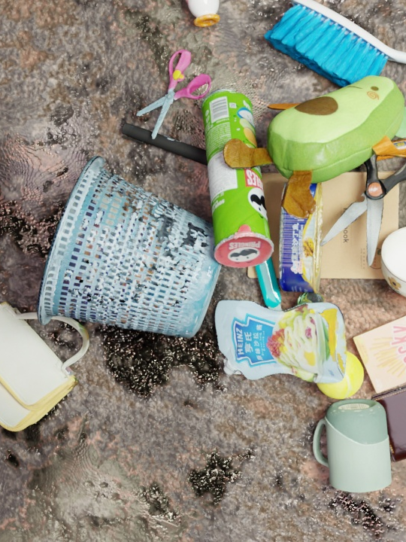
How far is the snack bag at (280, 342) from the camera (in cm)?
92.7
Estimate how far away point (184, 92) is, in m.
0.93
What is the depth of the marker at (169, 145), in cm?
96.4
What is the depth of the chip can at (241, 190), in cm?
87.3
